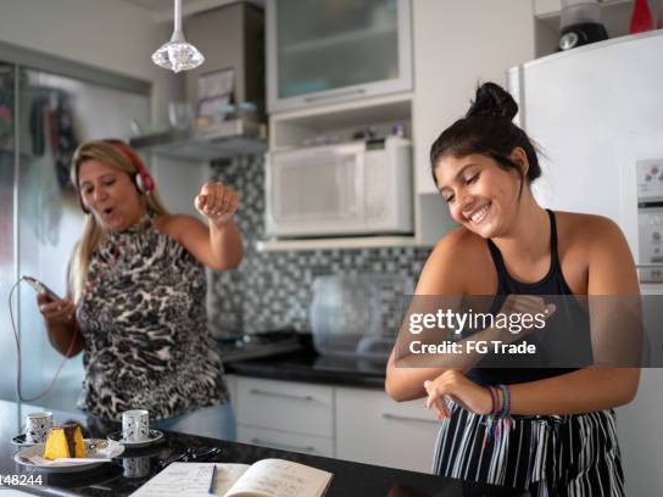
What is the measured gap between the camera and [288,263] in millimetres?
3231

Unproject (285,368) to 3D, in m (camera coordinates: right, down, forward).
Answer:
(-0.17, 0.45, 2.51)

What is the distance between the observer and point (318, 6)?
2.77m

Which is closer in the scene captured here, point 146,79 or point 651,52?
point 651,52

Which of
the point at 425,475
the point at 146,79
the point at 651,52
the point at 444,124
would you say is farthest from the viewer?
the point at 146,79

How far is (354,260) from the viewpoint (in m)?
3.03

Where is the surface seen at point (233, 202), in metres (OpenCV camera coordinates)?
(-0.24, -0.11, 1.62)

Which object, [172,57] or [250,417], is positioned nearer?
[172,57]

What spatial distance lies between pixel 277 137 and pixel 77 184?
1.09 metres

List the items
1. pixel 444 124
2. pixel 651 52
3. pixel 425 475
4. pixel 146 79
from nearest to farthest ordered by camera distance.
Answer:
pixel 425 475 < pixel 651 52 < pixel 444 124 < pixel 146 79

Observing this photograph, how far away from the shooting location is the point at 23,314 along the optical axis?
2632 mm

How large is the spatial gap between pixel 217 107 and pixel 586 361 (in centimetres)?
213

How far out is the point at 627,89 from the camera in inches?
70.2

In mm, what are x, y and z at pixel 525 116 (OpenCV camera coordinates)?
(578, -394, 1979)

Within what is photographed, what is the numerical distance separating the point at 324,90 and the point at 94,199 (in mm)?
1154

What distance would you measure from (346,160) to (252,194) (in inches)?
34.2

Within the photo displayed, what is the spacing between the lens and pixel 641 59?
5.78ft

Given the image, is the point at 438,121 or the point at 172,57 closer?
the point at 172,57

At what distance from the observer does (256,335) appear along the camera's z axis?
122 inches

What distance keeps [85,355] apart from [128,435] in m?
0.68

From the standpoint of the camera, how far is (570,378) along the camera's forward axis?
47.0 inches

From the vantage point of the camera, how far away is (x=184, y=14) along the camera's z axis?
3131mm

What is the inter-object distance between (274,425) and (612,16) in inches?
75.3
